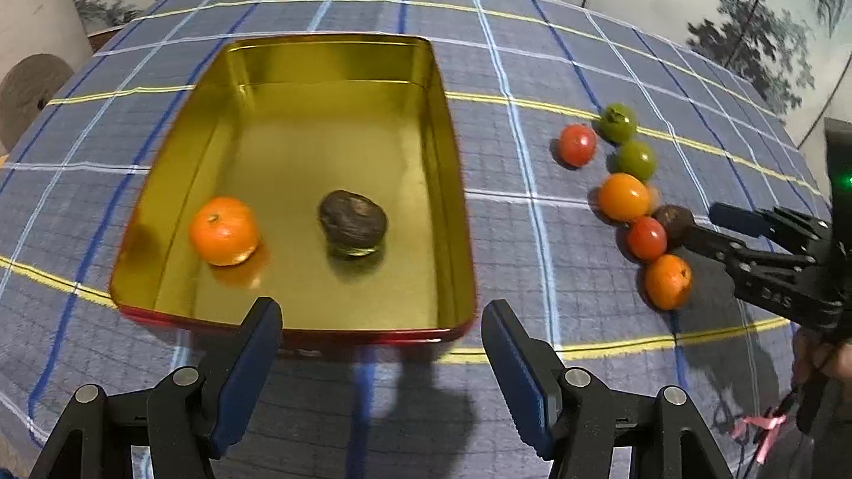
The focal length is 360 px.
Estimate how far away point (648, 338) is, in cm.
17.6
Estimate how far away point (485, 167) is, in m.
0.257
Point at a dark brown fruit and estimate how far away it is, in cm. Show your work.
Pixel: (353, 222)
Edges: (317, 220), (385, 234)
Size in pixels = sqrt((385 - 317)^2 + (234 - 220)^2) = 69 px
Physical size ≈ 3.7 cm
Depth = focal length * physical size / size in pixels = 360 * 3.7 / 69 = 19.3 cm
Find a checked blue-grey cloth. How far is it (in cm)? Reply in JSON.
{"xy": [527, 56], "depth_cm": 36.3}
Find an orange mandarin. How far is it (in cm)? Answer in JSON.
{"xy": [225, 231], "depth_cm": 18.3}
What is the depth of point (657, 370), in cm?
16.2
